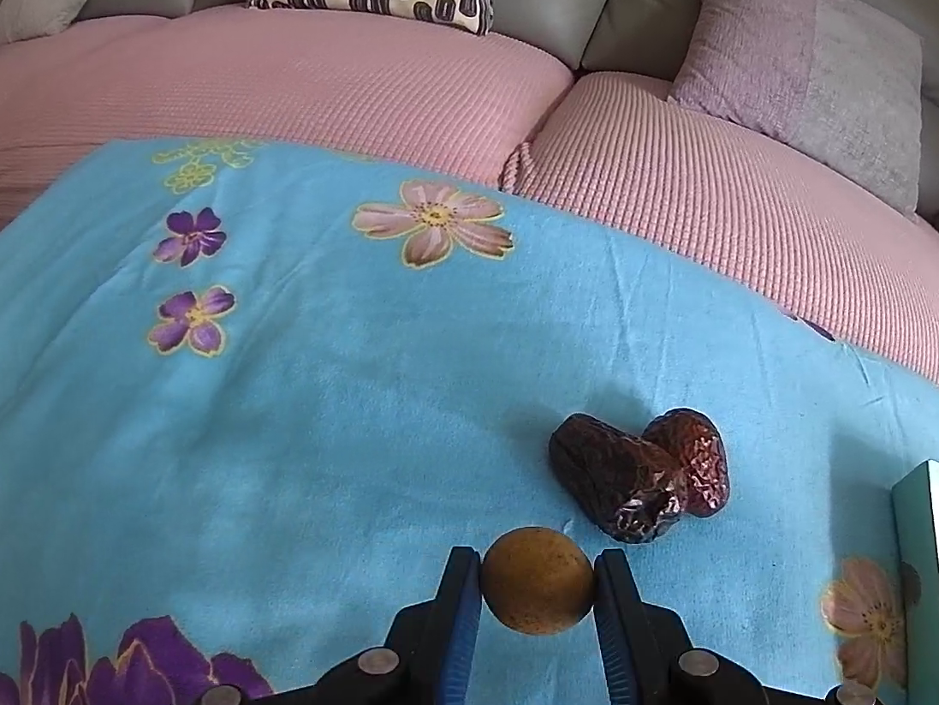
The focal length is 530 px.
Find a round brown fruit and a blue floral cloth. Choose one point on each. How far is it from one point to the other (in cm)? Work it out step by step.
Round brown fruit: at (537, 579), depth ≈ 10.6 cm
Blue floral cloth: at (316, 420), depth ≈ 18.6 cm
Offset in the image plane ≈ 8.9 cm
Depth offset = 18.6 - 10.6 = 8.0 cm
Distance = √(offset in the image plane² + depth offset²) = √(8.9² + 8.0²) = 12.0 cm
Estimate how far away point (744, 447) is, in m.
0.236
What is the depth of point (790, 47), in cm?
49.8
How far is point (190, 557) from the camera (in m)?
0.143
